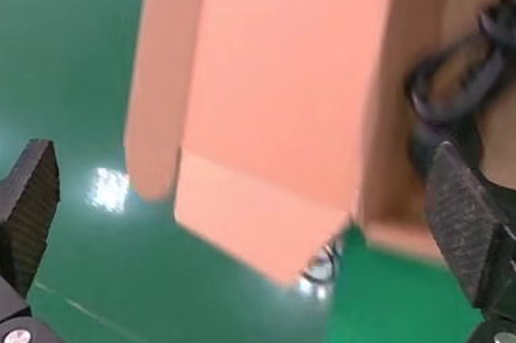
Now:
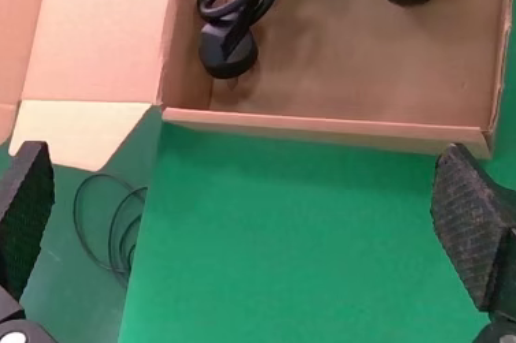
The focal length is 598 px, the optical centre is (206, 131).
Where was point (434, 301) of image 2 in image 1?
out of view
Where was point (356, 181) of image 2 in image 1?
out of view
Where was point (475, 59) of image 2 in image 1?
out of view
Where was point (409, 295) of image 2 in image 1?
out of view
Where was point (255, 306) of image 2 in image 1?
out of view
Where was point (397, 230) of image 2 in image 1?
out of view
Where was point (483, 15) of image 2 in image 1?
out of view
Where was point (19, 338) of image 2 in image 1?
on the gripper
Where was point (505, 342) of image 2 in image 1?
on the gripper
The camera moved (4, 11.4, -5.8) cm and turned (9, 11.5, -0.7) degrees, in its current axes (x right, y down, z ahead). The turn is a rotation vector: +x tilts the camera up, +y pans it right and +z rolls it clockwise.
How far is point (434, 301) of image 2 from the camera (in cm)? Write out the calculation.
Match in image 1: out of view, so can't triangulate
Depth by eye ≈ 31.6 cm
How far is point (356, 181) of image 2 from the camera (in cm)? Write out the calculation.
Match in image 1: out of view, so can't triangulate
Depth by eye ≈ 34.5 cm
